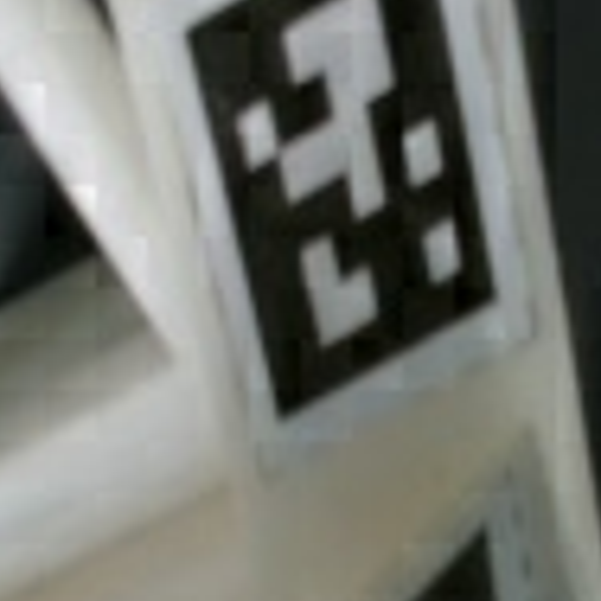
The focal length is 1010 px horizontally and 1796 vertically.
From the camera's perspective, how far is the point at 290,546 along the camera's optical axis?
9.4 cm

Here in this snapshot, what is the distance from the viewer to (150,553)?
0.10 metres

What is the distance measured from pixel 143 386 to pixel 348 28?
3.3 cm

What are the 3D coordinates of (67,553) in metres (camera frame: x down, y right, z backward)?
(0.015, -0.024, -0.109)

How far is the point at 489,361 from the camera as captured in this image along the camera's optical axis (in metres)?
0.09

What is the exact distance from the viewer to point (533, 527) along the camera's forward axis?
0.07 meters

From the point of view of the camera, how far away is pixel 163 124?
0.09 m

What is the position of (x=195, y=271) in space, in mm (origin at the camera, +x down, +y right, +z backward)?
(-1, -9, -92)

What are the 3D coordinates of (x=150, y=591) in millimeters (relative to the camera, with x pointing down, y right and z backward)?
(16, -14, -101)

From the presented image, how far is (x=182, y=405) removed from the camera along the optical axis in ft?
0.34

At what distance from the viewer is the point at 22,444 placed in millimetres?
109

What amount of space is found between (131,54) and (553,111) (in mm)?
109

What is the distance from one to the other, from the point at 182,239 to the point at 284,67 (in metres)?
0.01

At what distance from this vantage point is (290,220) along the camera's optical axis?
0.09 m

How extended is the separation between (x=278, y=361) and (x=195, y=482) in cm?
1.8

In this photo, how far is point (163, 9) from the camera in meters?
0.09

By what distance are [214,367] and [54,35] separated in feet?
0.08

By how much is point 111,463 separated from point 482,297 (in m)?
0.04
